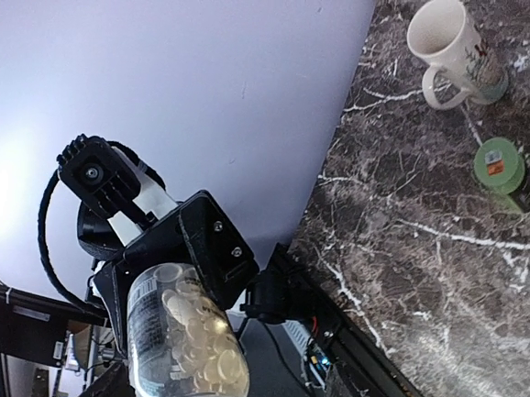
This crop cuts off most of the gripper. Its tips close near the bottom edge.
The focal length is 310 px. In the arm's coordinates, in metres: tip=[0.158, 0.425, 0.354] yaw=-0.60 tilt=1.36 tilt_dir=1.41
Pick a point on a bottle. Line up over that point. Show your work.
Bottle: at (189, 378)
Spot straight below the gripper: (521, 351)
Gap right in the image: about -0.016 m
Gap up in the image: about 0.002 m
Image right, in the arm's axes = (cos(yaw), sin(yaw)) = (cos(-0.60), sin(-0.60)) = (0.825, -0.565)
Image up, in the arm's axes = (-sin(yaw), cos(yaw)) = (0.565, 0.825)
Move = gap right * image right + gap up * image up = -0.016 * (0.825, -0.565) + 0.002 * (0.565, 0.825) = (-0.012, 0.011) m
New position = tip + move = (0.158, 0.425) + (-0.012, 0.011) = (0.146, 0.436) m
Length of the move = sqrt((-0.012)^2 + 0.011^2) = 0.016 m
Lined up already (within 0.02 m)? 0.016 < 0.02, so yes
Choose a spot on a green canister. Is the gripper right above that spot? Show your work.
Green canister: at (499, 165)
Spot straight below the gripper: (521, 351)
Gap right in the image: about 0.077 m (measured parallel to the ground, though from here the point appears left of the landing spot)
Gap up in the image: about 0.152 m
Image right, in the arm's axes = (cos(yaw), sin(yaw)) = (cos(-0.60), sin(-0.60)) = (0.825, -0.565)
Image up, in the arm's axes = (-sin(yaw), cos(yaw)) = (0.565, 0.825)
Move = gap right * image right + gap up * image up = 0.077 * (0.825, -0.565) + 0.152 * (0.565, 0.825) = (0.149, 0.082) m
New position = tip + move = (0.158, 0.425) + (0.149, 0.082) = (0.307, 0.507) m
Length of the move = sqrt(0.149^2 + 0.082^2) = 0.170 m
Lined up (within 0.02 m)? 0.170 >= 0.02, so no
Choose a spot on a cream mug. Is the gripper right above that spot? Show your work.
Cream mug: at (444, 37)
Spot straight below the gripper: (521, 351)
Gap right in the image: about 0.131 m (measured parallel to the ground, though from here the point appears left of the landing spot)
Gap up in the image: about 0.345 m
Image right, in the arm's axes = (cos(yaw), sin(yaw)) = (cos(-0.60), sin(-0.60)) = (0.825, -0.565)
Image up, in the arm's axes = (-sin(yaw), cos(yaw)) = (0.565, 0.825)
Move = gap right * image right + gap up * image up = 0.131 * (0.825, -0.565) + 0.345 * (0.565, 0.825) = (0.303, 0.211) m
New position = tip + move = (0.158, 0.425) + (0.303, 0.211) = (0.461, 0.636) m
Length of the move = sqrt(0.303^2 + 0.211^2) = 0.369 m
Lined up (within 0.02 m)? 0.369 >= 0.02, so no
